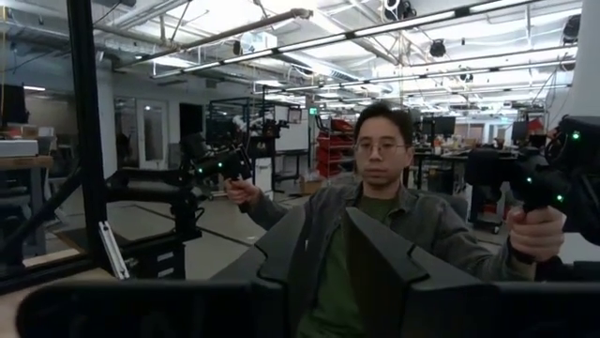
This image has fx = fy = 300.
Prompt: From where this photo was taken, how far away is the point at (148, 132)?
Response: 202.2 in

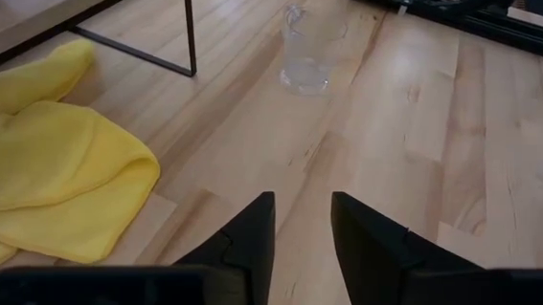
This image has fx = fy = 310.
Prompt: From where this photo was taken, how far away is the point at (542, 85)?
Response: 19.0 in

